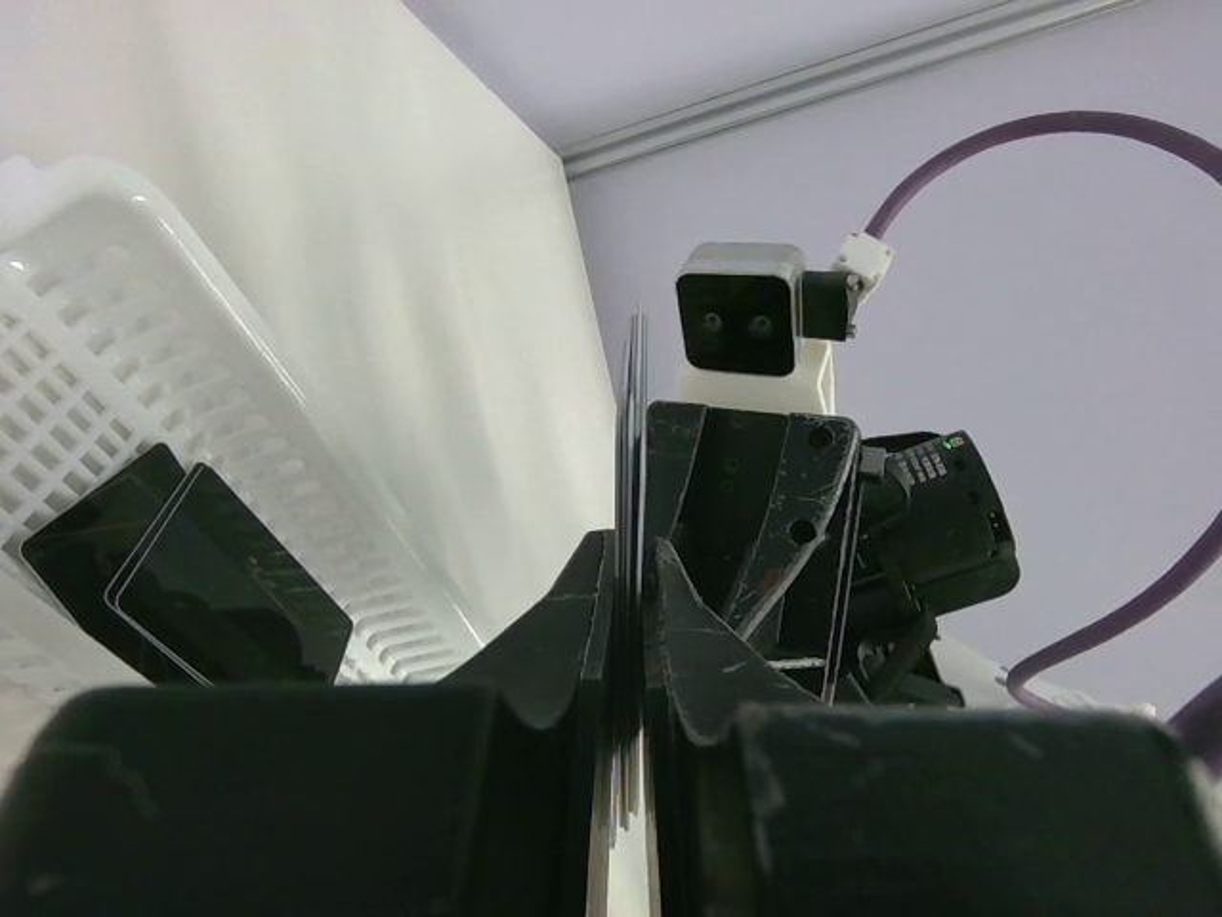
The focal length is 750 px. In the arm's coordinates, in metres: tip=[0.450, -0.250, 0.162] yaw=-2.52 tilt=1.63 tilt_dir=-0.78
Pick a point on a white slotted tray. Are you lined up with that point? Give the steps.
White slotted tray: pixel (134, 348)
Spot straight below the gripper: (88, 690)
Error right in the picture ~ -0.051 m, ignoring height (the point only appears right of the landing spot because of the viewpoint)
Error up in the picture ~ 0.077 m
Picture right, in the arm's axes = (cos(yaw), sin(yaw)) = (cos(-2.52), sin(-2.52)) = (-0.813, -0.582)
Picture up, in the arm's axes = (-sin(yaw), cos(yaw)) = (0.582, -0.813)
Move = error right * picture right + error up * picture up = -0.051 * (-0.813, -0.582) + 0.077 * (0.582, -0.813) = (0.086, -0.033) m
Target = tip + move = (0.450, -0.250) + (0.086, -0.033) = (0.536, -0.283) m
Length of the move = sqrt(0.086**2 + (-0.033)**2) = 0.092 m
Lined up (within 0.02 m)? 0.092 >= 0.02, so no
